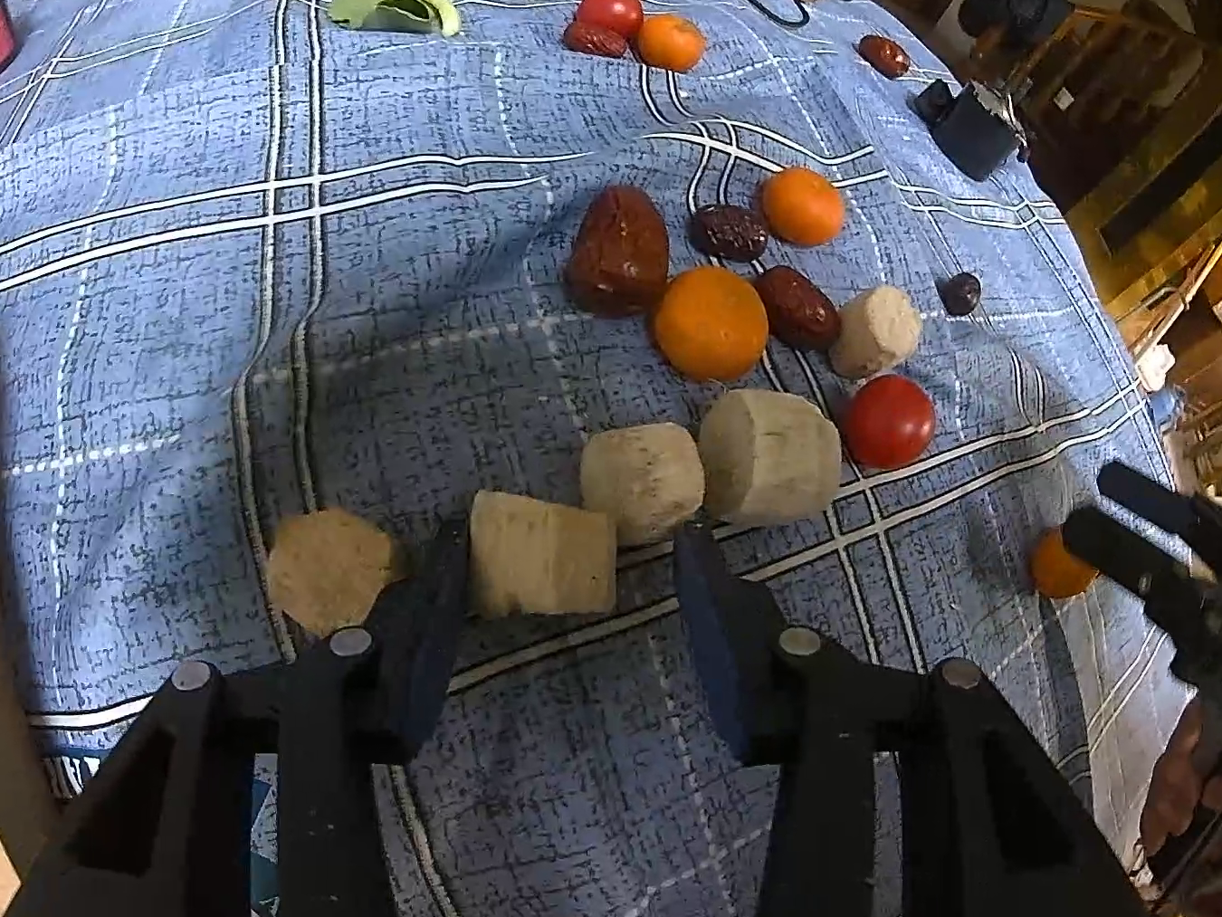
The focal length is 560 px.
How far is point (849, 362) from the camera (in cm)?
16.9
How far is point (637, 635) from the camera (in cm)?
12.5
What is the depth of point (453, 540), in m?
0.105
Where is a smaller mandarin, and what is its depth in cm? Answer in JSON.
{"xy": [801, 202], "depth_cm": 19.0}
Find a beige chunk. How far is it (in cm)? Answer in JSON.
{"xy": [539, 557], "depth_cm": 10.2}
